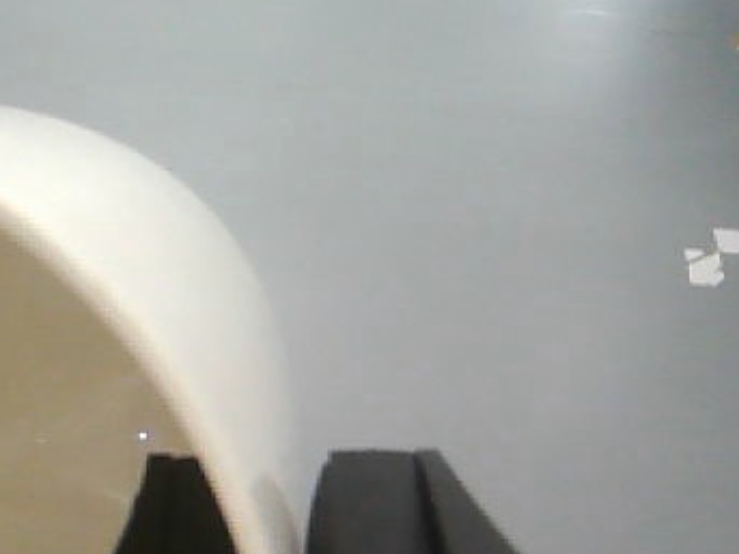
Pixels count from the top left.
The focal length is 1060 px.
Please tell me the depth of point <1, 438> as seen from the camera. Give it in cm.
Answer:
Roughly 19.6 centimeters.
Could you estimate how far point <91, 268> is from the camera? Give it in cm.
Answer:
It's 10.7 centimeters away.
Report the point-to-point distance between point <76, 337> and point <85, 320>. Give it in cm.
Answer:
roughly 0.4 centimeters
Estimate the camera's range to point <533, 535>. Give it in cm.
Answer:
It's roughly 122.5 centimeters from the lens.
